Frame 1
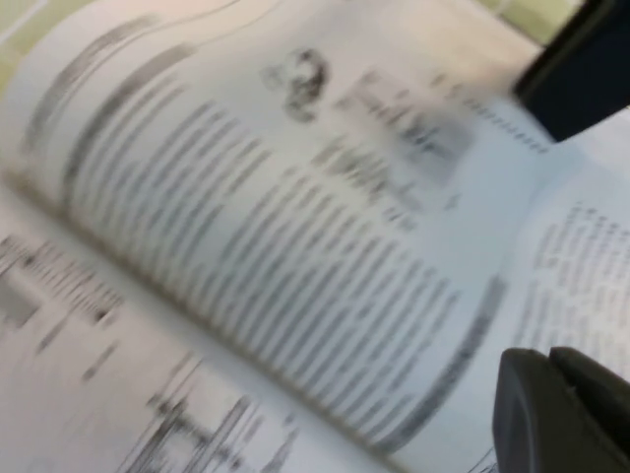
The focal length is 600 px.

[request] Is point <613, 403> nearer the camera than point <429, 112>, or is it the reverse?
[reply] point <613, 403>
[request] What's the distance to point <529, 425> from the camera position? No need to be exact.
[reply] approximately 8 centimetres
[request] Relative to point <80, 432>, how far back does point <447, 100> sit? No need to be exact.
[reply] approximately 5 centimetres
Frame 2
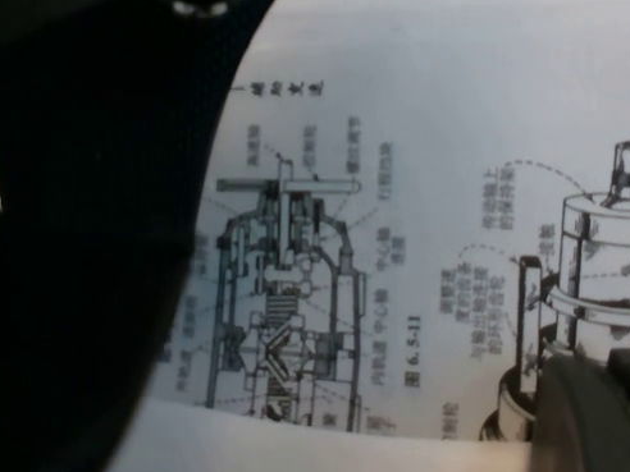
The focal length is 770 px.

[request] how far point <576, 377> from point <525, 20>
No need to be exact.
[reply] approximately 9 centimetres
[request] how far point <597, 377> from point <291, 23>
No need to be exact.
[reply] approximately 11 centimetres
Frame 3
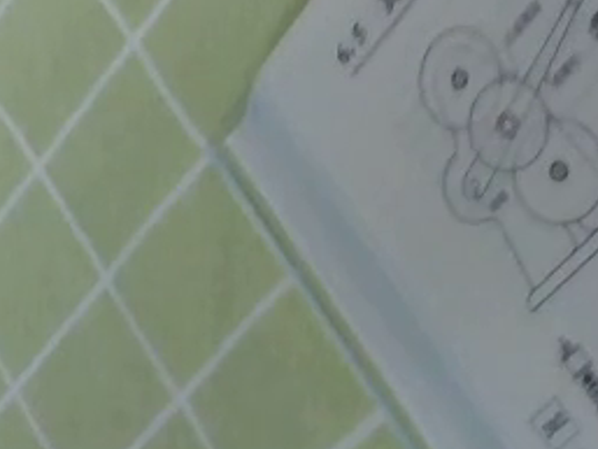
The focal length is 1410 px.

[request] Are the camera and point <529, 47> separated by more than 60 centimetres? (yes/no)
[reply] no
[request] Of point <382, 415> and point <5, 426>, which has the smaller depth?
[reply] point <382, 415>
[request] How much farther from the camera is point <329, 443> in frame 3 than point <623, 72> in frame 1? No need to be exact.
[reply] 15 centimetres
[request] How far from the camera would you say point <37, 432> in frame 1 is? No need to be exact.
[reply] approximately 19 centimetres
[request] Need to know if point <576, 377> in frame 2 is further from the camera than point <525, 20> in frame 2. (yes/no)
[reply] no
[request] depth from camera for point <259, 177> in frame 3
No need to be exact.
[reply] approximately 36 centimetres
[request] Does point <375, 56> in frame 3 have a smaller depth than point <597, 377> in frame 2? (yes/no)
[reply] no
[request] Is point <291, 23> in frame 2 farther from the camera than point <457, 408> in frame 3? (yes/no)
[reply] no
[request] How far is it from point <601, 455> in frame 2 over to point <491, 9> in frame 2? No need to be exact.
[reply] approximately 11 centimetres
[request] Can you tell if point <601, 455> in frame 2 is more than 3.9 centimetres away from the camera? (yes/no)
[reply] yes
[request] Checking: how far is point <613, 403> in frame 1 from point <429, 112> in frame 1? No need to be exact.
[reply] approximately 17 centimetres
